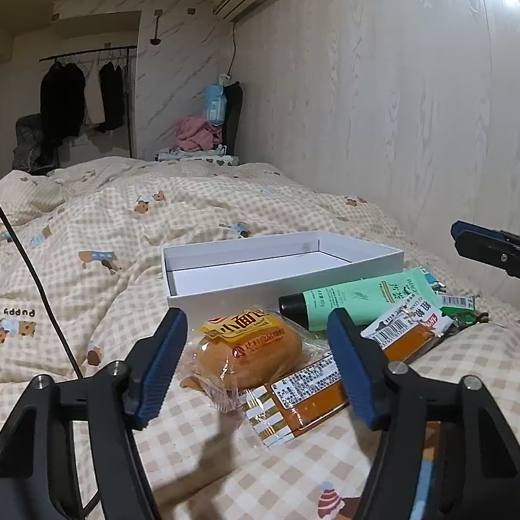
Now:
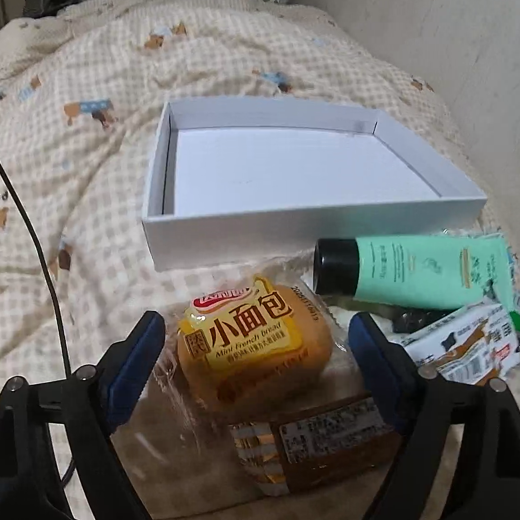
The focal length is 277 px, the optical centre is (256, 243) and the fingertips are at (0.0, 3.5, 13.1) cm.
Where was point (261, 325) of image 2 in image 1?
[253, 322]
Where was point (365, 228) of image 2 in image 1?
[308, 286]
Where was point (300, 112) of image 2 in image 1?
[261, 244]
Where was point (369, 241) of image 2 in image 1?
[311, 291]
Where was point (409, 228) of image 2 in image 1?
[339, 281]
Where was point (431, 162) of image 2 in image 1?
[361, 249]
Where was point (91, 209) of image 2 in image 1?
[115, 321]
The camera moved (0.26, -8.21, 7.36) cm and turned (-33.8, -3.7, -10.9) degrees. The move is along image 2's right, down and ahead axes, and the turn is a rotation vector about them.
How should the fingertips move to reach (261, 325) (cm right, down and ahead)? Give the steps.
Same point in image 1: (253, 322)
Lens distortion: small
Corrected for the turn = (253, 322) rotated by (33.8, 3.7, 10.9) degrees = (272, 154)
Parallax in y = 154 - 325 = -171 px
Pixels from centre = 154 - 243 = -89 px
Depth = (focal length * move down - pixels from centre * move ahead) / parallax = (277 * (-8.21) - (-89) * 7.36) / (-171) = (-2274.17 - (-655.04)) / (-171) = -1619.13 / (-171) = 9.5 cm
Right of the camera = (x - centre x) * depth / focal length = (261 - 256) * 9.5 / 277 = 0.2 cm
Down from the camera = (y - centre y) * depth / focal length = (325 - 243) * 9.5 / 277 = 2.8 cm
From the fingertips = (right, down, depth) - fingertips = (0.2, 2.8, 9.5) - (0.0, 3.5, 13.1) = (0.2, -0.7, -3.6) cm
Would closing now pinch that exact spot? maybe
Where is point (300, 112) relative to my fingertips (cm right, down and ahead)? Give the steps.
Same point in image 1: (261, 244)
Lens distortion: too large to triangulate
Depth: about 29.0 cm
Right of the camera: about 5.1 cm
Down from the camera: about -15.1 cm
From the fingertips = (right, down, depth) - fingertips = (5.1, -15.1, 29.0) - (0.0, 3.5, 13.1) = (5.1, -18.6, 15.9) cm
Would closing now pinch that exact spot? no
